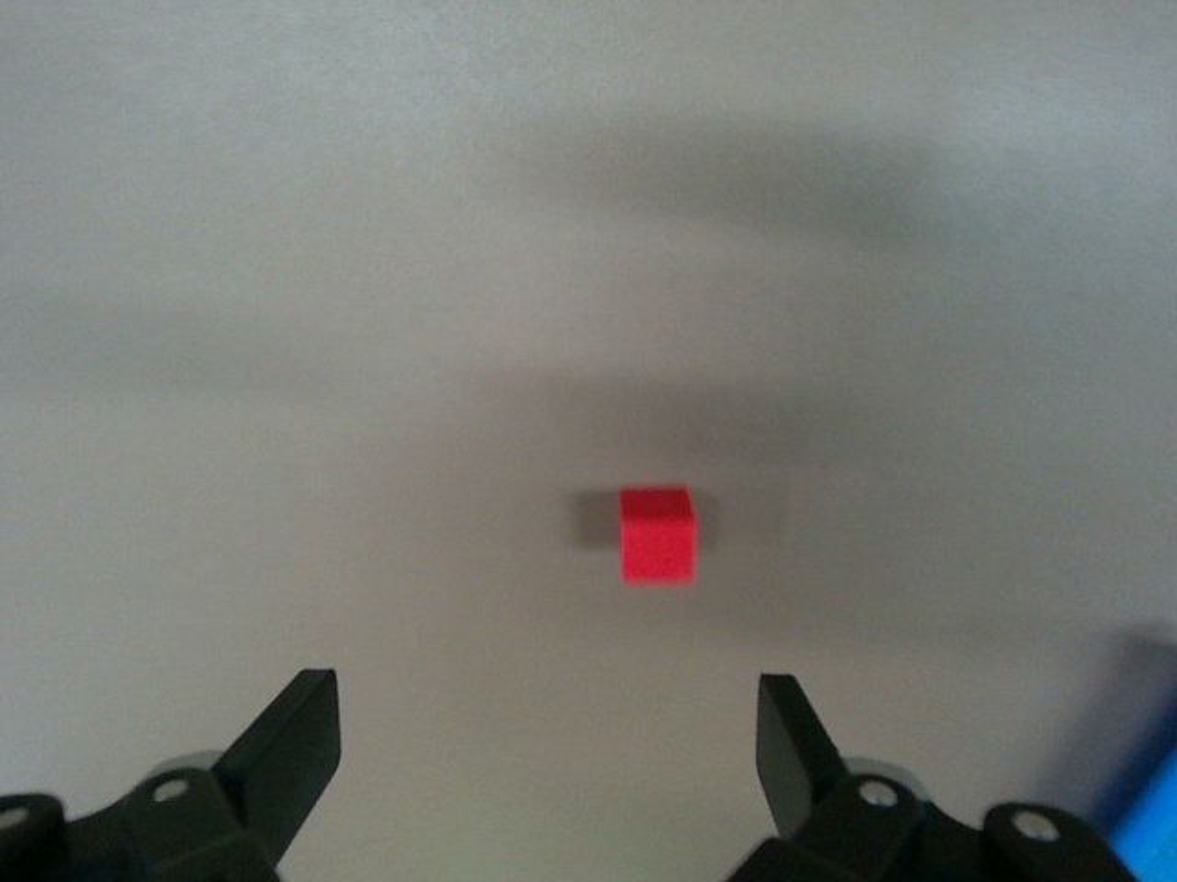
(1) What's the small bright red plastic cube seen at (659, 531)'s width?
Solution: 3.4 centimeters
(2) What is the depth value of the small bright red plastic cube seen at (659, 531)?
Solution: Close to 32.9 centimeters.
